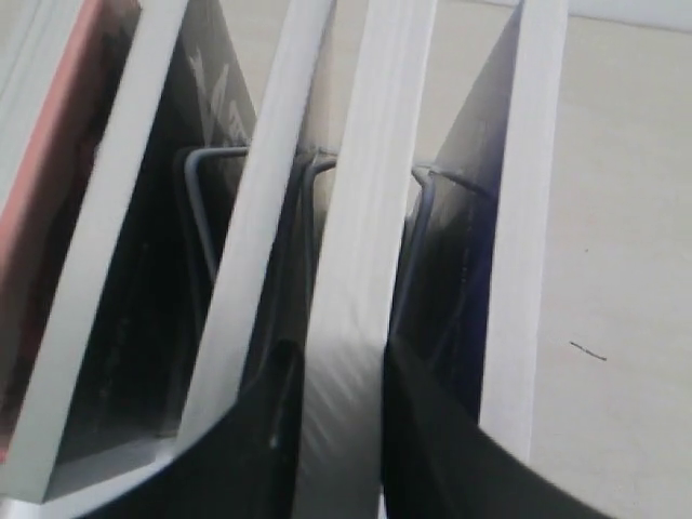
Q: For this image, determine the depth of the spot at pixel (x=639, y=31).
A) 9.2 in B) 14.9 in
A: B
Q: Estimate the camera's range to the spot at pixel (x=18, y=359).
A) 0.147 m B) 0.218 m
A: A
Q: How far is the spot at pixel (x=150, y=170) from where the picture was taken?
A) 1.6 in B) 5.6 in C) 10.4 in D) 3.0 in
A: B
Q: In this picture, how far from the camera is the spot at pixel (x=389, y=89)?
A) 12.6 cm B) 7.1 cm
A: A
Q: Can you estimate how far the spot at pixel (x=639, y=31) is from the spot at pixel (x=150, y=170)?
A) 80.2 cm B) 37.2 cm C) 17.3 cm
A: B
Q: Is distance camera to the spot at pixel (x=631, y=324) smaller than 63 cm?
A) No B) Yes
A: B
